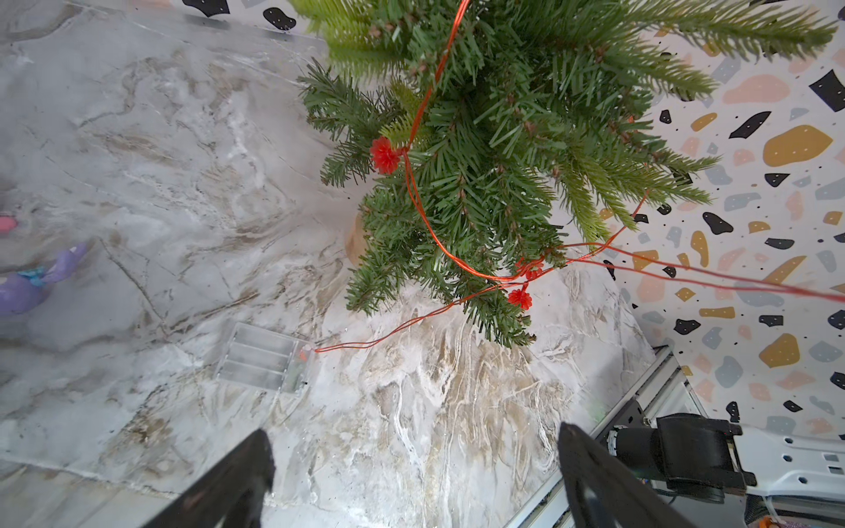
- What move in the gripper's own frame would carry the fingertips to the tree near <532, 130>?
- Right: 2.2 inches, up: 3.2 inches and forward: 3.7 inches.
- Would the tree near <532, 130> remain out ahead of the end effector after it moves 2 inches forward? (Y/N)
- Y.
